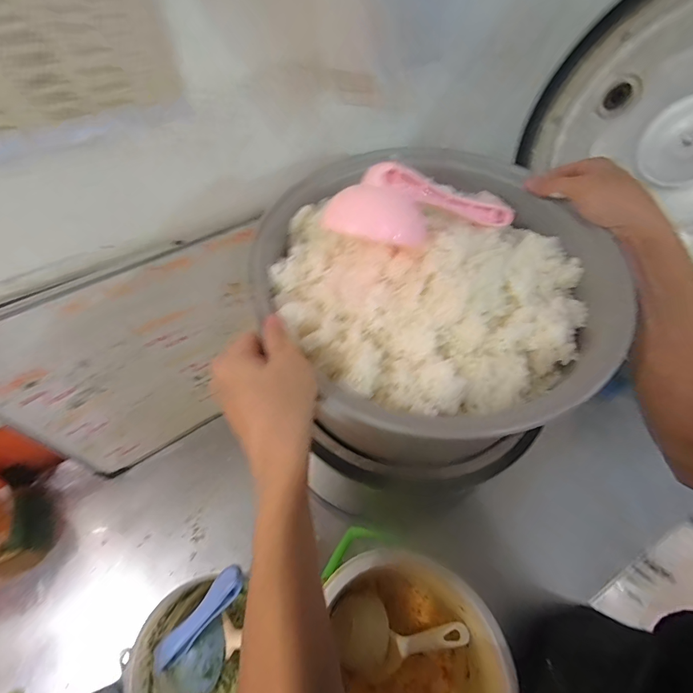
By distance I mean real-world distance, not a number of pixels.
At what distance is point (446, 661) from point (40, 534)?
0.690 meters

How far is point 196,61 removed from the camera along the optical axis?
13.32 inches

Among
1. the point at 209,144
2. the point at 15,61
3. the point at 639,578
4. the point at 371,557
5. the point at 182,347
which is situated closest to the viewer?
the point at 15,61

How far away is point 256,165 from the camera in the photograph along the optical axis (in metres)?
0.424

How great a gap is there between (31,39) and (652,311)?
0.588m

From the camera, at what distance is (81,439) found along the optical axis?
22.54 inches

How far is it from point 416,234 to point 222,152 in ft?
0.805

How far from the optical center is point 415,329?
323mm

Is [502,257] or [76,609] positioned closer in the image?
[502,257]

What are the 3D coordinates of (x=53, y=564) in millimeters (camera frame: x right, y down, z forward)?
(-504, 375, 621)

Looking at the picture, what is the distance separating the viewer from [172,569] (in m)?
0.604

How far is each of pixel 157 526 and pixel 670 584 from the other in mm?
1414

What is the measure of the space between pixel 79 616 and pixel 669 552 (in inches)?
58.40

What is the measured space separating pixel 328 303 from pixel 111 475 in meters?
0.607

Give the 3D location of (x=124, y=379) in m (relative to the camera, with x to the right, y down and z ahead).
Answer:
(-0.335, 0.049, 0.543)

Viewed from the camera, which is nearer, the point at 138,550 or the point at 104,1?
the point at 104,1

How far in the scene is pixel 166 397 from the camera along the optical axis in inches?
24.24

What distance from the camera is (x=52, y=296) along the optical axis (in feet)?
1.345

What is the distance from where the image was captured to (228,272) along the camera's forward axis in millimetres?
516

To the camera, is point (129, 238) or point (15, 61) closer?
point (15, 61)

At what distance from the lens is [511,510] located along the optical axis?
2.344 feet

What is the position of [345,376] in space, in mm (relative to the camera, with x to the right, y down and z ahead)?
(-1, 25, 297)

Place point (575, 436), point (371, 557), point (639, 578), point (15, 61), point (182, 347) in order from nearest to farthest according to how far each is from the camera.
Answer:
point (15, 61), point (371, 557), point (182, 347), point (575, 436), point (639, 578)
